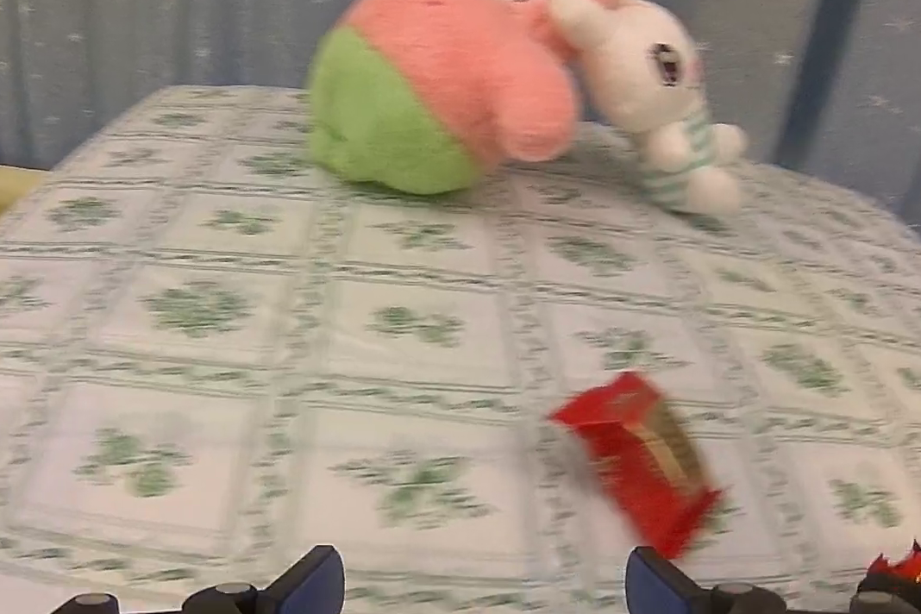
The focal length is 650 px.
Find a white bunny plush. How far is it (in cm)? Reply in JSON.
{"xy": [667, 97], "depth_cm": 38.2}
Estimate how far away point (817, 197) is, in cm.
58.6
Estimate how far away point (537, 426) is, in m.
0.260
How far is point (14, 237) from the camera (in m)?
0.290
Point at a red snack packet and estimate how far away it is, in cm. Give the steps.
Pixel: (637, 460)
Endpoints: (593, 387), (698, 532)
Size in the image = sqrt((698 - 593)**2 + (532 - 387)**2) = 179 px
True size ~ 6.6 cm
Distance = focal length * true size / size in the image = 650 * 6.6 / 179 = 24.0 cm
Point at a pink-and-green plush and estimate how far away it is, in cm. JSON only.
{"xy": [443, 81], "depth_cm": 32.3}
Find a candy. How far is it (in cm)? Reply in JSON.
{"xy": [917, 569], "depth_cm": 18.9}
